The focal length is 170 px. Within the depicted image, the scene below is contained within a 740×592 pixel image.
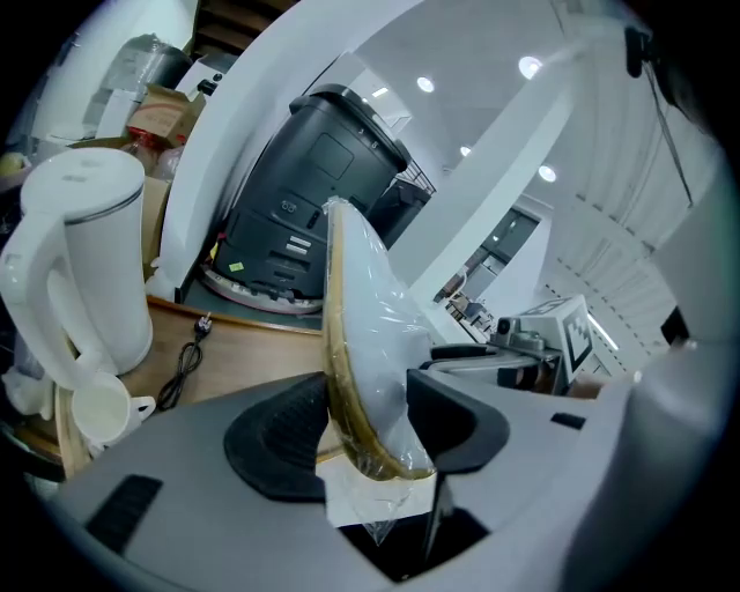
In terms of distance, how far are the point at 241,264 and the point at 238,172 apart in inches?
22.75

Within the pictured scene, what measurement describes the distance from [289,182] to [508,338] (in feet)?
2.418

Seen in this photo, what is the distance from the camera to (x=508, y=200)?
57.1 cm

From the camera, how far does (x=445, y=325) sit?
1029 millimetres

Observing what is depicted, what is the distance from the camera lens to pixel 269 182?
519mm

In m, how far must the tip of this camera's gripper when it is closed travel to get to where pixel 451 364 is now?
0.055

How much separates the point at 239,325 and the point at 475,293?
5.816 m

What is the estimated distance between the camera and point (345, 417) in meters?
0.084

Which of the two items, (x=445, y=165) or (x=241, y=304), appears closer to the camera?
(x=241, y=304)

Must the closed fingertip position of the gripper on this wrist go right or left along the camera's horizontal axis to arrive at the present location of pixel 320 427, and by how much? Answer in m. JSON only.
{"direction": "left", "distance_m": 0.033}

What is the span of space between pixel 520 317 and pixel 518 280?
530.8cm

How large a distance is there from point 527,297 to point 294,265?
522.8 cm

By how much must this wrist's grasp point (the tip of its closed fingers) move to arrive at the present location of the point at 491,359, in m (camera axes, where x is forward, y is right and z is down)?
(0.010, 0.093, 0.002)

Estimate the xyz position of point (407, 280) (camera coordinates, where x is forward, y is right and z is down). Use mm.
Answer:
(703, 161, -47)

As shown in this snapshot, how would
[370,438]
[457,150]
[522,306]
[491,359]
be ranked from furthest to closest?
[457,150], [522,306], [491,359], [370,438]

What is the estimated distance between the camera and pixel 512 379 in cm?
9.9

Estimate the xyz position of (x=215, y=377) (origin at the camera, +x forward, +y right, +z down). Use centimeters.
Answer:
(21.8, -25.6, 14.4)

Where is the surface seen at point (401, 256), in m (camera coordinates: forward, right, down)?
(0.758, 0.149, -0.159)

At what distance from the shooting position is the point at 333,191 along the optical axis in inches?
24.99

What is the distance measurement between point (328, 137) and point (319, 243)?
0.433 m

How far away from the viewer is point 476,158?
1.894 ft

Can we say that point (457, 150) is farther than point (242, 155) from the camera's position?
Yes

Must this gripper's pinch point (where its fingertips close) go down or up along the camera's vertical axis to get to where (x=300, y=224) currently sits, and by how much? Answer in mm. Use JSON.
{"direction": "up", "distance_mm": 327}

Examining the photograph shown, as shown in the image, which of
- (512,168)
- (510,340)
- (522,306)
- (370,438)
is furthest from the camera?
(522,306)

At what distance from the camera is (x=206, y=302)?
1.979ft

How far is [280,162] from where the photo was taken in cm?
49.3

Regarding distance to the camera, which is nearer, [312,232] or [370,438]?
[370,438]
